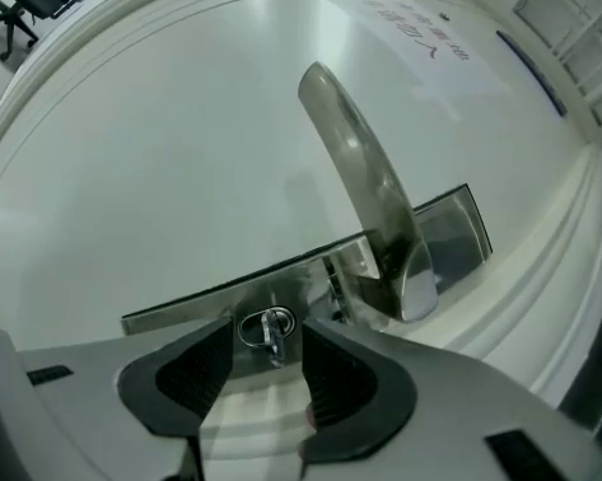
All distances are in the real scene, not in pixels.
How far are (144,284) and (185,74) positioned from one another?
9.27 inches

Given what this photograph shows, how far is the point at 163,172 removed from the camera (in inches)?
5.41

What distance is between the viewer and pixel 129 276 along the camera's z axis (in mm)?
126

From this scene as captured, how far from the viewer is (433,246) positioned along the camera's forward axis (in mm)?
142

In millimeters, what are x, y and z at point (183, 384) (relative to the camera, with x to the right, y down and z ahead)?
(-41, 56, 54)

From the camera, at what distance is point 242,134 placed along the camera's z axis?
146mm

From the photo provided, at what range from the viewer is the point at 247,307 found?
12.7 cm

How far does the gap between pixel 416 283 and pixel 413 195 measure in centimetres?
10.0

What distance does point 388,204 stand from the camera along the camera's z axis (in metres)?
0.078

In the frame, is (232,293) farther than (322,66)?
Yes

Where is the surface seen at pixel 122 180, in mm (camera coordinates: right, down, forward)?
(-174, -58, 133)

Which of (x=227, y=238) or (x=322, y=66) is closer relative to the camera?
(x=322, y=66)

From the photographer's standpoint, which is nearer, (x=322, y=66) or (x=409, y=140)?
(x=322, y=66)

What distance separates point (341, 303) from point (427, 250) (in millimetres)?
70

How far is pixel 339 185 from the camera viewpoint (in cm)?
14.6

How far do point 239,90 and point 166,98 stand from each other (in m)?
0.088

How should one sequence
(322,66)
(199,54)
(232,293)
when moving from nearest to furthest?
(322,66), (232,293), (199,54)

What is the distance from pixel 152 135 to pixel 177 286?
154mm

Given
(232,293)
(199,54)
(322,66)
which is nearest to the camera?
(322,66)

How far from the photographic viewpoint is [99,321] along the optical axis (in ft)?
0.385

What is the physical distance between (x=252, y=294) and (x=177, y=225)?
83mm

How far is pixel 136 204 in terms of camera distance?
0.435 feet

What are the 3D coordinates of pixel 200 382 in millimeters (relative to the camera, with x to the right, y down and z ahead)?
(-41, 63, 66)
